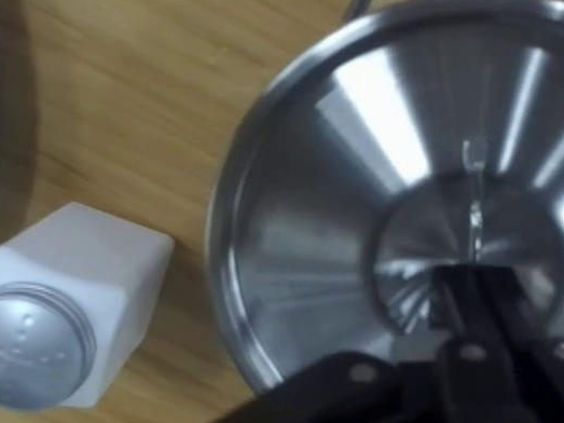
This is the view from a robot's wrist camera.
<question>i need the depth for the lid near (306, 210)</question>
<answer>18.8 cm.</answer>
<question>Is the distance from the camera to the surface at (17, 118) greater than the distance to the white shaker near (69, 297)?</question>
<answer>Yes.</answer>
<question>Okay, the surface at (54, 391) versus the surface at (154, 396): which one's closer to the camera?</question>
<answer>The surface at (54, 391).</answer>
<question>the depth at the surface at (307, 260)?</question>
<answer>19.0 cm.</answer>
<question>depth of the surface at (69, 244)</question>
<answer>21.2 cm.</answer>
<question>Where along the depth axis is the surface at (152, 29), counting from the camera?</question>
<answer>22.6 cm.</answer>
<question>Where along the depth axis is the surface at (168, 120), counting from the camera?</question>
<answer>23.4 cm.</answer>
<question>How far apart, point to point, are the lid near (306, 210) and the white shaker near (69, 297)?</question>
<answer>6.0 cm.</answer>
